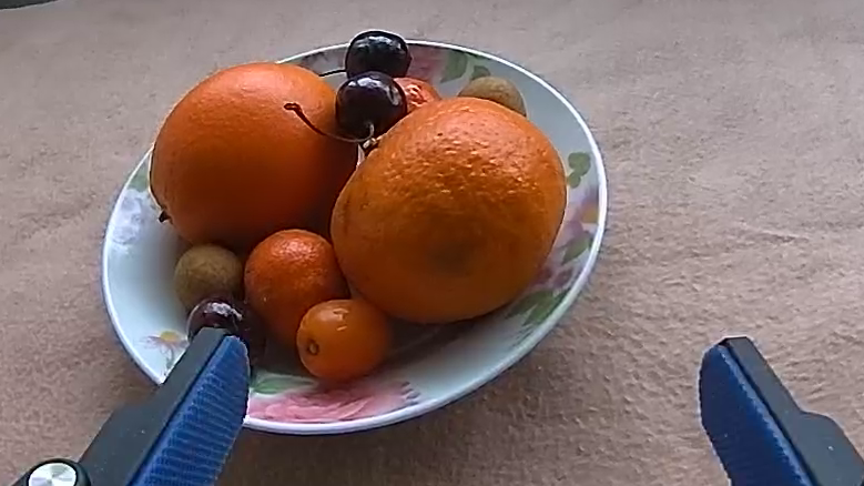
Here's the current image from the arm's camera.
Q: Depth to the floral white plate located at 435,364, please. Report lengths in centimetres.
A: 19.1 cm.
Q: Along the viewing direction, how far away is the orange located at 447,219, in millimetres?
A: 178 mm.
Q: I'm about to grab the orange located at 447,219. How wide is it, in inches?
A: 2.3 in.
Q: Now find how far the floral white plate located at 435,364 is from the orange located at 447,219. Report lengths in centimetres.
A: 4.5 cm.
